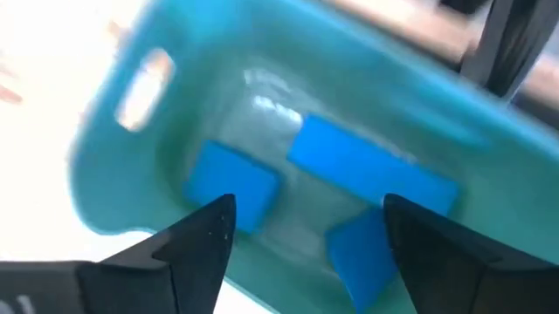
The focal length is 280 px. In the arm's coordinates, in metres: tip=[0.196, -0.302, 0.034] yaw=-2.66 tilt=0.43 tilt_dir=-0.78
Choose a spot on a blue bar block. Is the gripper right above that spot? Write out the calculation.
Blue bar block: pixel (360, 254)
Going straight down, the gripper lands at: (313, 197)
Error right in the image ≈ 0.021 m
Error up in the image ≈ -0.026 m
Image right, in the arm's axes = (cos(yaw), sin(yaw)) = (cos(-2.66), sin(-2.66)) = (-0.886, -0.463)
Image up, in the arm's axes = (-sin(yaw), cos(yaw)) = (0.463, -0.886)
Move = error right * image right + error up * image up = 0.021 * (-0.886, -0.463) + (-0.026) * (0.463, -0.886) = (-0.031, 0.013) m
New position = tip + move = (0.196, -0.302) + (-0.031, 0.013) = (0.165, -0.289) m
Distance to move = sqrt((-0.031)^2 + 0.013^2) = 0.034 m
Lined up (within 0.02 m)? 0.034 >= 0.02, so no
